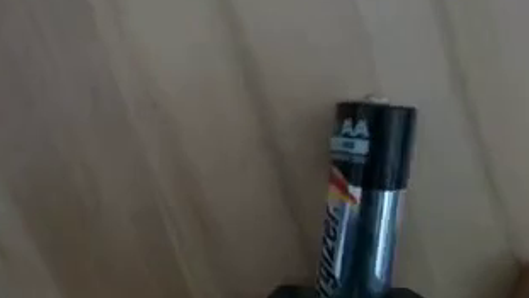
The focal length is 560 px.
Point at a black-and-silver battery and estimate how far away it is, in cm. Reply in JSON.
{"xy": [358, 239], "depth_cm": 9.1}
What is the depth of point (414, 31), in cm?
9.8
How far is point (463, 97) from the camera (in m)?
0.101
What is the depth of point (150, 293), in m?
0.102
